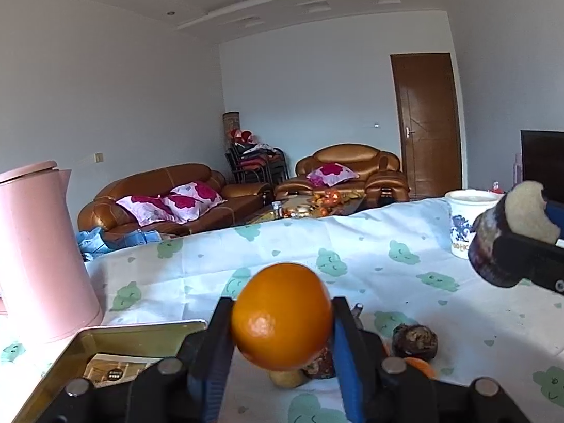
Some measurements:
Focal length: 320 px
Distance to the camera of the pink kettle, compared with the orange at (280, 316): farther.
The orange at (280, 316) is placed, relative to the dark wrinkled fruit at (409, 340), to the left in this shot.
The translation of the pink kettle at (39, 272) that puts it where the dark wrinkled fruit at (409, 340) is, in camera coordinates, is 40.1 cm to the right, 4.4 cm down and 4.6 cm back.
